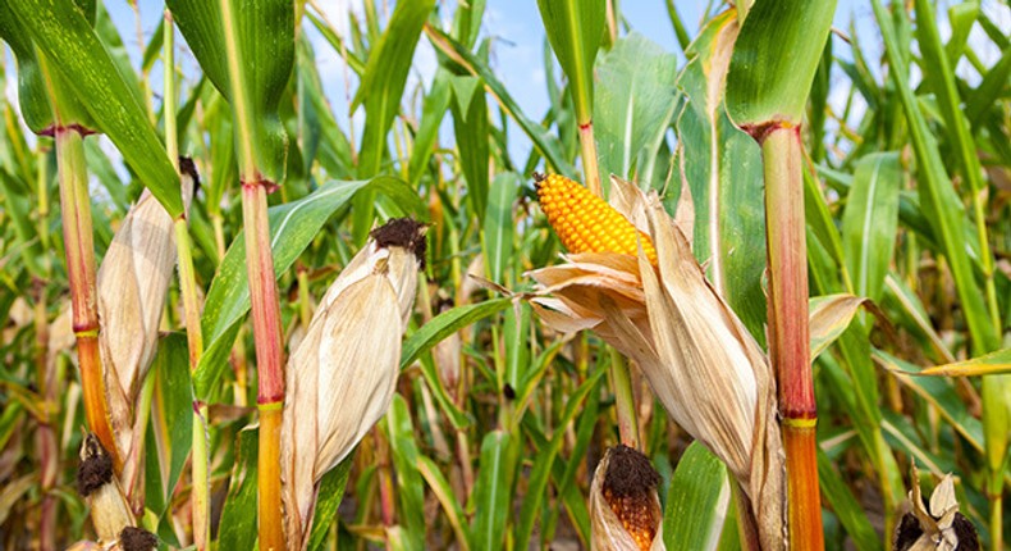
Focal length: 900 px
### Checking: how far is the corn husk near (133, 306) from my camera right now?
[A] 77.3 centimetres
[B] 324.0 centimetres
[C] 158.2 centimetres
[A] 77.3 centimetres

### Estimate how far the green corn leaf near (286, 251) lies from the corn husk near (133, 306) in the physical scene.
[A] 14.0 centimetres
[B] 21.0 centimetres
[A] 14.0 centimetres

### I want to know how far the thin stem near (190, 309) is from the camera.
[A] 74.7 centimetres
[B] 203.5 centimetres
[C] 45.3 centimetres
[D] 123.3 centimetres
[A] 74.7 centimetres

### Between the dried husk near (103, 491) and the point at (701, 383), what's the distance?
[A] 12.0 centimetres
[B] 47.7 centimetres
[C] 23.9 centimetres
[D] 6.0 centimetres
[B] 47.7 centimetres

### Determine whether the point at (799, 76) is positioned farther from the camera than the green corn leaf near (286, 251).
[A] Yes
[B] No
[B] No

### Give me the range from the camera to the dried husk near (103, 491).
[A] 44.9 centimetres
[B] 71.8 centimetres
[B] 71.8 centimetres

